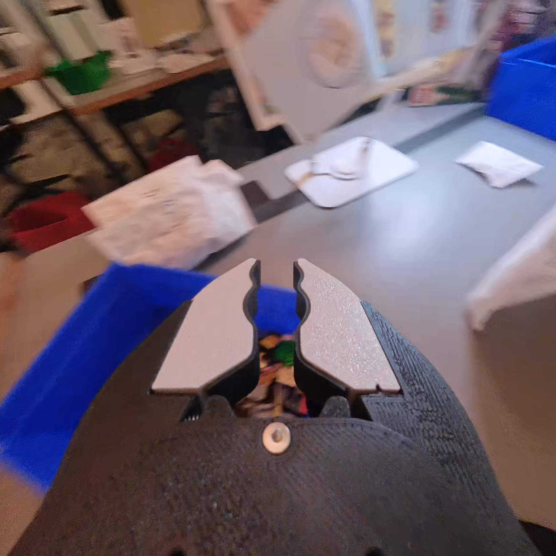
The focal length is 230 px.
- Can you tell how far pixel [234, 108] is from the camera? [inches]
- approximately 93.7 in
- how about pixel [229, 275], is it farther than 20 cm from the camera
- no
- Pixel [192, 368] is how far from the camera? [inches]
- approximately 2.7 in
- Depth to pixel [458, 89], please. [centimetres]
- approximately 55.4 cm
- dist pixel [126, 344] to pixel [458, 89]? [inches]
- approximately 34.2 in
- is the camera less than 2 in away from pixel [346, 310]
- no
